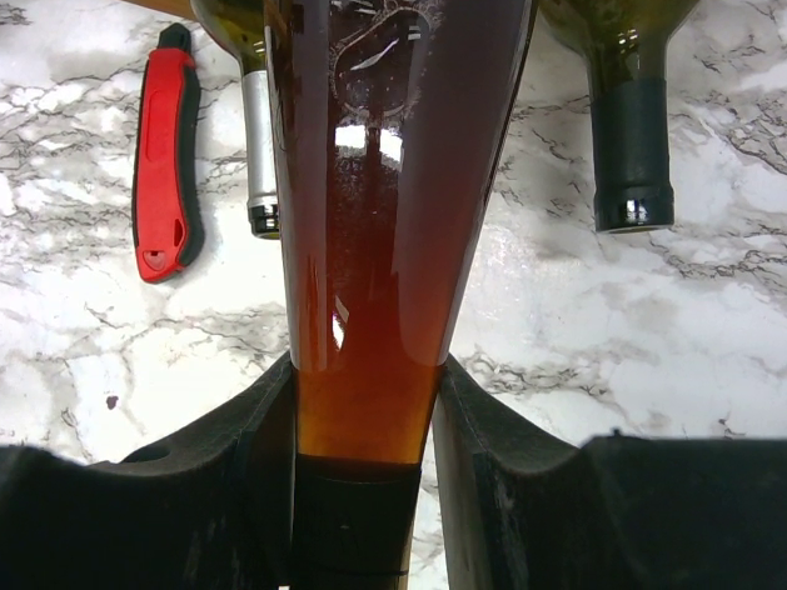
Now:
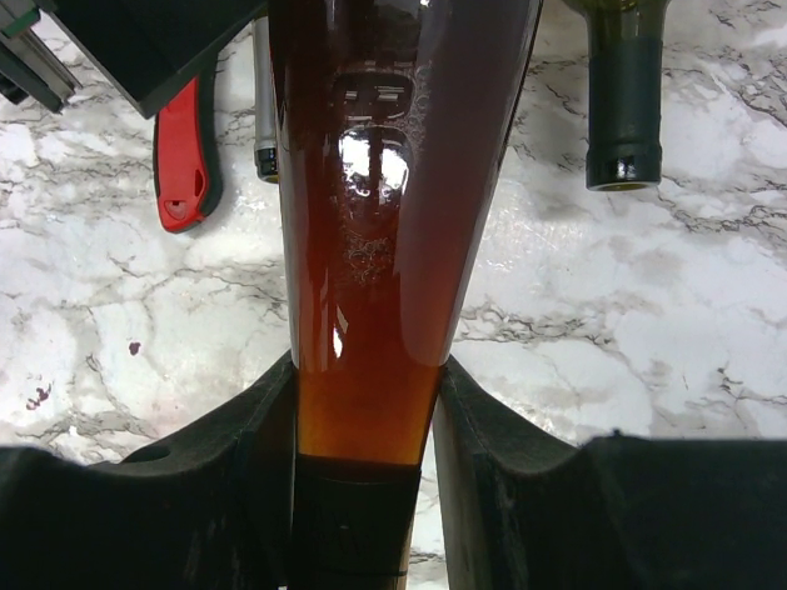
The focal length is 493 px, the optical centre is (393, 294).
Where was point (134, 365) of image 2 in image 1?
[111, 420]
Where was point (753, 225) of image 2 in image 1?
[749, 270]
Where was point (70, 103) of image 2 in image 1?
[49, 151]
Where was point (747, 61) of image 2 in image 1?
[734, 106]
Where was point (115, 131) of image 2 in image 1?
[95, 179]
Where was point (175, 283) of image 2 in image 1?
[155, 333]
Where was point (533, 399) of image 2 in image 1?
hidden
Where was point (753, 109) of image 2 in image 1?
[743, 153]
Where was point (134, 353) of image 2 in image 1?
[111, 407]
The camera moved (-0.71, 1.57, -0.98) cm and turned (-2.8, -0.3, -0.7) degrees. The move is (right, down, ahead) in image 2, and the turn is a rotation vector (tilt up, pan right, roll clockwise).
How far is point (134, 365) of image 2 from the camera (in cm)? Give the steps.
In image 1: (111, 420)
Lens distortion: small
With the camera's turn undone = (111, 420) rotated by (2.8, 0.3, 0.7) degrees = (116, 391)
Parallax in y = 391 - 365 = 26 px
Pixels from centre = 391 - 294 = 97 px
Depth = (focal length * move down - pixels from centre * move ahead) / parallax = (493 * 1.57 - 97 * (-0.98)) / 26 = (774.01 - (-95.06)) / 26 = 869.07 / 26 = 33.4 cm
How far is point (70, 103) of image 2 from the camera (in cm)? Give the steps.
In image 1: (49, 151)
Lens distortion: small
With the camera's turn undone = (49, 151) rotated by (2.8, 0.3, 0.7) degrees = (49, 121)
Parallax in x = 49 - 70 = -21 px
Pixels from centre = 49 - 393 = -344 px
Depth = (focal length * move right - pixels from centre * move ahead) / parallax = (493 * (-0.71) - (-344) * (-0.98)) / (-21) = (-350.03 - 337.12) / (-21) = -687.15 / (-21) = 32.7 cm
